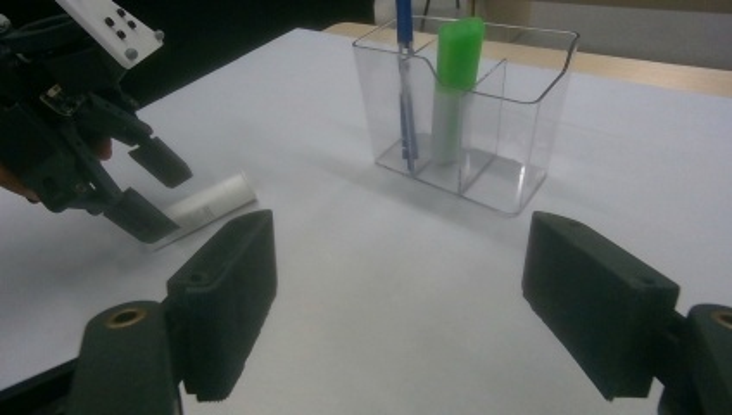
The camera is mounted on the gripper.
nearest pick (pixel x=482, y=298, pixel x=413, y=165): pixel x=482, y=298
camera range to the green cap at pixel x=453, y=89: 21.9cm
closest to lens, pixel x=453, y=194 or pixel x=662, y=265: pixel x=662, y=265
pixel x=662, y=265 → the green cap at pixel x=453, y=89 length: 15.7cm
distance from camera to pixel x=132, y=232: 24.5cm
lens-to-pixel x=667, y=47 distance: 178.9cm
pixel x=705, y=102 z distance from camera: 31.7cm
